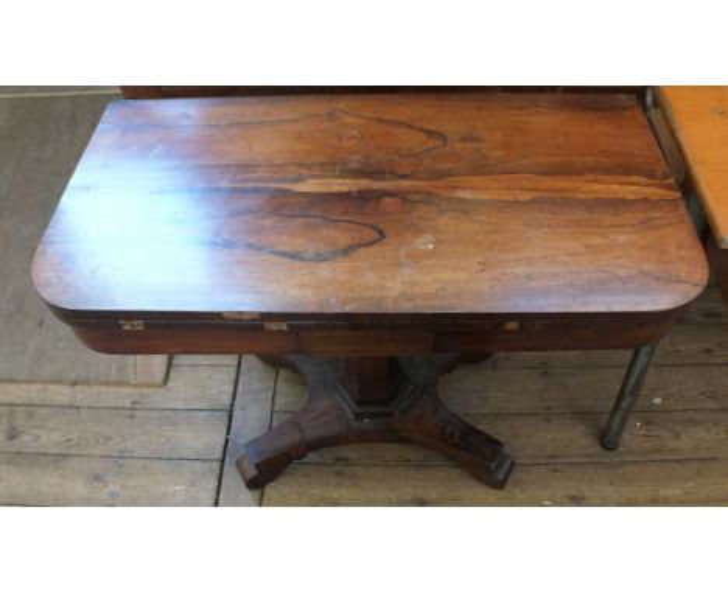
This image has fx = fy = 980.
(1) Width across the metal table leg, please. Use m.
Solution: 0.03 m.
